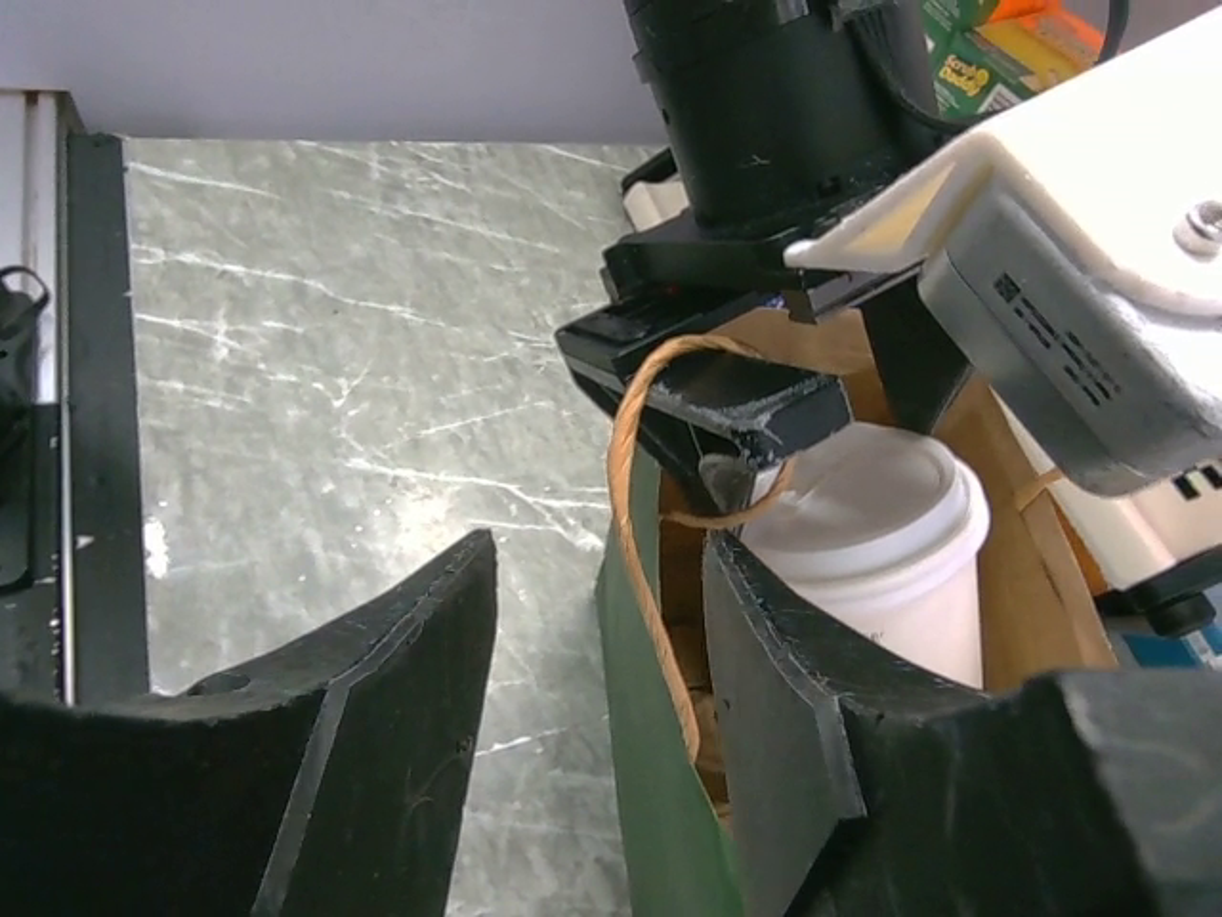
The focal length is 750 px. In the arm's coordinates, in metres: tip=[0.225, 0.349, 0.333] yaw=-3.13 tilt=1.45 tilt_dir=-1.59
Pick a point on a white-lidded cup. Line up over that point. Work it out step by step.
White-lidded cup: at (875, 530)
Going straight down, the gripper lands at: (458, 790)
Gap right in the image ~ 0.092 m
Gap up in the image ~ 0.036 m
Image right, in the arm's axes = (cos(yaw), sin(yaw)) = (cos(-3.13), sin(-3.13)) = (-1.000, -0.012)
Image up, in the arm's axes = (-sin(yaw), cos(yaw)) = (0.012, -1.000)
Move = gap right * image right + gap up * image up = 0.092 * (-1.000, -0.012) + 0.036 * (0.012, -1.000) = (-0.092, -0.037) m
New position = tip + move = (0.225, 0.349) + (-0.092, -0.037) = (0.133, 0.312) m
Distance to move = sqrt((-0.092)**2 + (-0.037)**2) = 0.099 m
Already lined up (within 0.02 m)? 0.099 >= 0.02, so no
